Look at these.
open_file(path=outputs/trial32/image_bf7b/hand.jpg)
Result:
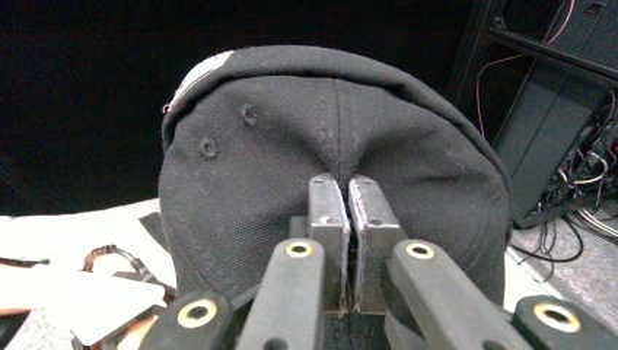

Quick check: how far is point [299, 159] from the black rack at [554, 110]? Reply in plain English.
~132.6 cm

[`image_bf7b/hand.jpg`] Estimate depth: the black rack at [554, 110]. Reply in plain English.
Roughly 109.9 cm from the viewpoint.

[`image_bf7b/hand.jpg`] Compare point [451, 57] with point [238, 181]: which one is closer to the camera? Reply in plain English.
Point [238, 181], I think.

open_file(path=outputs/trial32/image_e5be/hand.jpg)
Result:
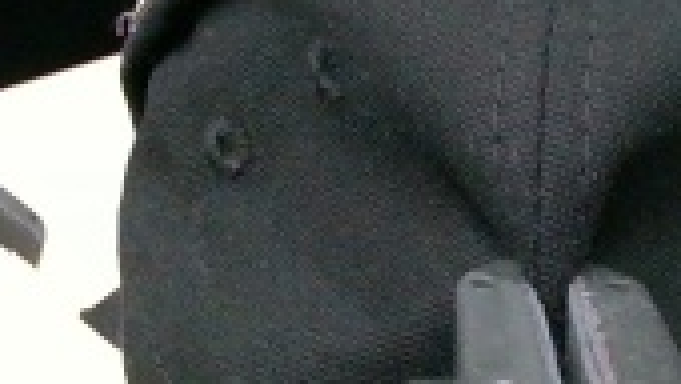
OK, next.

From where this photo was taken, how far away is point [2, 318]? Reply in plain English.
The depth is 43.2 cm.

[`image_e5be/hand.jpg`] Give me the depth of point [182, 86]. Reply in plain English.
Close to 14.3 cm.

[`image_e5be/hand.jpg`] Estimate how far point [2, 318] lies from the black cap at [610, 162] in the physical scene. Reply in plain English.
Somewhere around 38.9 cm.

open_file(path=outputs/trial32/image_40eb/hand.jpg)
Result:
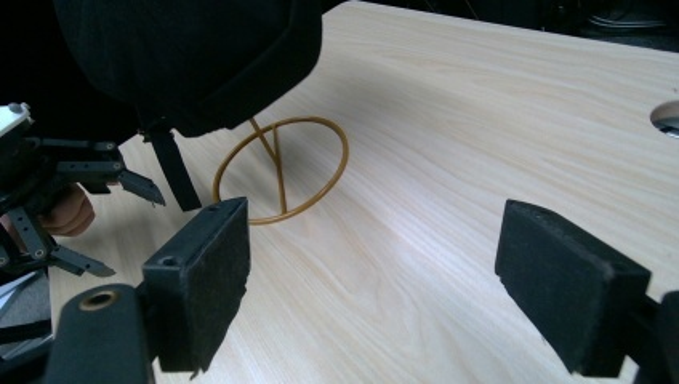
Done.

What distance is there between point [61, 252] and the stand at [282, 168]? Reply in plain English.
Just about 20.5 cm.

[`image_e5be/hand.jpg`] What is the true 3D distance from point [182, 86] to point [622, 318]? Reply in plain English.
8.3 cm

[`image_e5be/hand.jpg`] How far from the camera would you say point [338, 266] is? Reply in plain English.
11.8 cm, roughly.

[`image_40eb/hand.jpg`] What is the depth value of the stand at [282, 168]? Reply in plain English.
Depth: 38.5 cm.

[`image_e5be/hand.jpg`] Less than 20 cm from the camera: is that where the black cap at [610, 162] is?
yes

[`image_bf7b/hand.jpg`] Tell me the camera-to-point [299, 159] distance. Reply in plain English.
Roughly 11.7 cm from the viewpoint.

